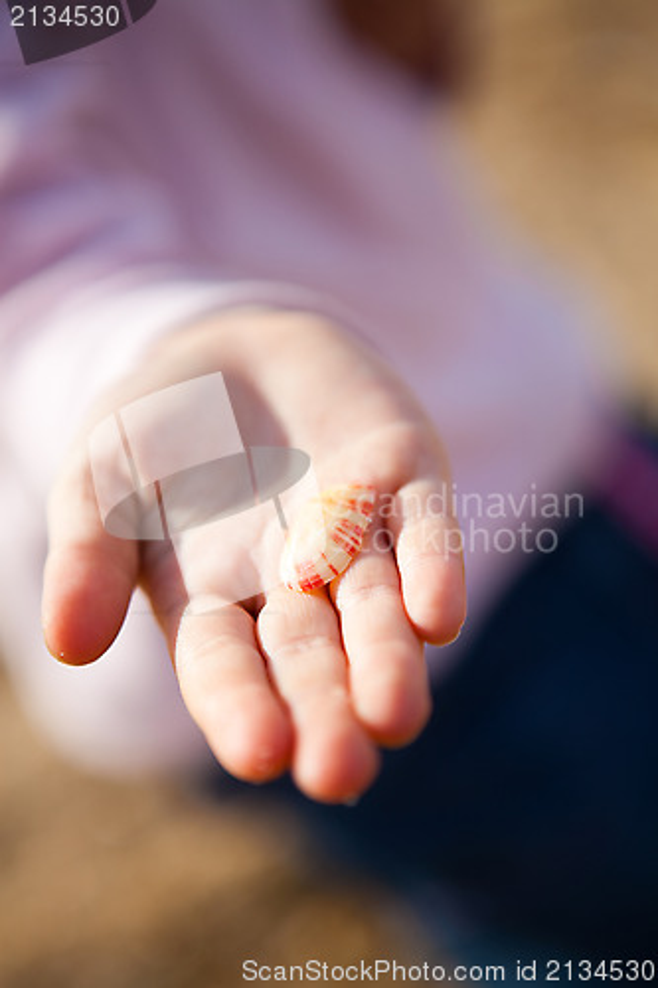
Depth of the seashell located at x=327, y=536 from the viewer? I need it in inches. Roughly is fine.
10 inches

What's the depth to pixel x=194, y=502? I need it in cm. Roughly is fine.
26 centimetres

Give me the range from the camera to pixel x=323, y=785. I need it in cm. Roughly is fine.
21 centimetres

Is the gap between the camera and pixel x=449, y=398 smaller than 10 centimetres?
no

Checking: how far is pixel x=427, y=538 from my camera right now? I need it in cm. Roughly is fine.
23 centimetres

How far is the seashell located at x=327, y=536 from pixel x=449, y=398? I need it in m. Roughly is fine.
0.09 metres

